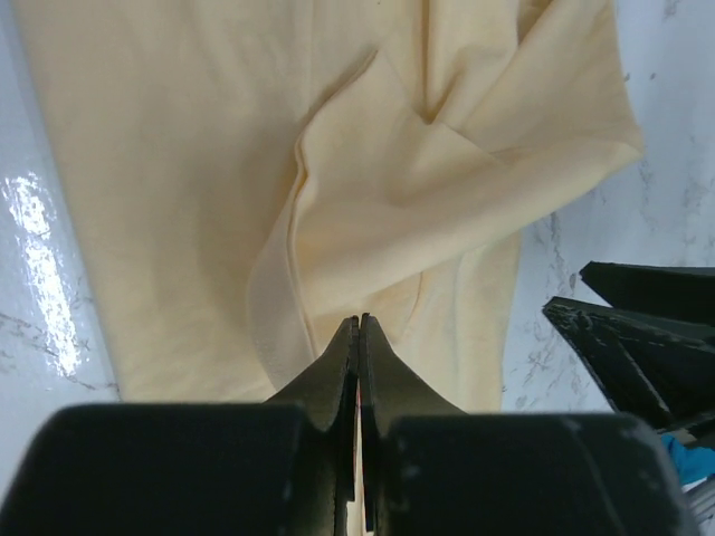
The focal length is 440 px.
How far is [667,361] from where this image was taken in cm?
20.8

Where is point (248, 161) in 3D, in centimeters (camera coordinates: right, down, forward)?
(-5.1, -4.8, 19.4)

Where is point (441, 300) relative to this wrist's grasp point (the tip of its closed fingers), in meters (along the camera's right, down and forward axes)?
(0.047, -0.001, 0.103)

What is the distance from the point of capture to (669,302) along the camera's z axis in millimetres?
255

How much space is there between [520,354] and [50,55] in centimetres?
32.4

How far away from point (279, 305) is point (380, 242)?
0.050m

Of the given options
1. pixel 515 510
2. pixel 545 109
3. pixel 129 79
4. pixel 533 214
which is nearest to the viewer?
pixel 515 510

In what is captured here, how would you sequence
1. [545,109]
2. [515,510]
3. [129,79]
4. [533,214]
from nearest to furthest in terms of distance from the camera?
[515,510] → [129,79] → [533,214] → [545,109]

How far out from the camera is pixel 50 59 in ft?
0.490

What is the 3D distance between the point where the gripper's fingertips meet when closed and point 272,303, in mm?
43

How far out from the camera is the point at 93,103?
159 mm

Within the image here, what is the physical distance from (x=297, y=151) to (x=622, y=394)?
8.05 inches

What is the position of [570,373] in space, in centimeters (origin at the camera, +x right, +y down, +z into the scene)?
(17.9, 9.0, 37.6)

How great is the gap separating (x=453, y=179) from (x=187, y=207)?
0.405 feet

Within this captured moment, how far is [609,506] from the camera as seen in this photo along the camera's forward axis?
0.029 metres

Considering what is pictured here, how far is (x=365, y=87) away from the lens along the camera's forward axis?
7.76 inches

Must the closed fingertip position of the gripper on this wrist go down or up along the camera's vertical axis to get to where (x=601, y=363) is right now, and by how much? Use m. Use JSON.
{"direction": "down", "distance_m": 0.032}

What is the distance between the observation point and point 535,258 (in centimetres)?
30.5

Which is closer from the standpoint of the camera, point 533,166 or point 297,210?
point 297,210

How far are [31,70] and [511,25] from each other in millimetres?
205

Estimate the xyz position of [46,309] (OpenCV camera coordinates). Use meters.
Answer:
(-0.131, 0.017, 0.179)

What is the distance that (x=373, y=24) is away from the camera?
194mm

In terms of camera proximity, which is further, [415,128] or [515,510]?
[415,128]

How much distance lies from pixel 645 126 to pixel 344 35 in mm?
243

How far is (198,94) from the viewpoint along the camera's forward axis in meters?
0.173

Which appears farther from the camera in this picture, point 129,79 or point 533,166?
point 533,166

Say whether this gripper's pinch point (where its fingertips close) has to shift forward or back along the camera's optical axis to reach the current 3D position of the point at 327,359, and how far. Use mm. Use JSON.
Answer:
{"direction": "back", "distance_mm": 48}
